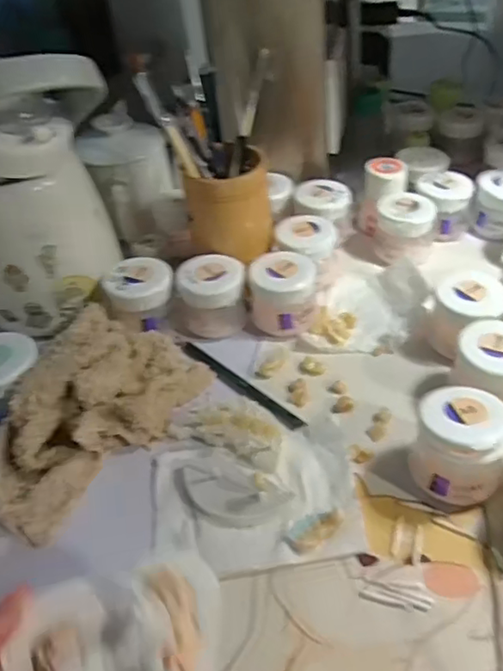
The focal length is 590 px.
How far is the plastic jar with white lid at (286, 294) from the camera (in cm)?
46.0
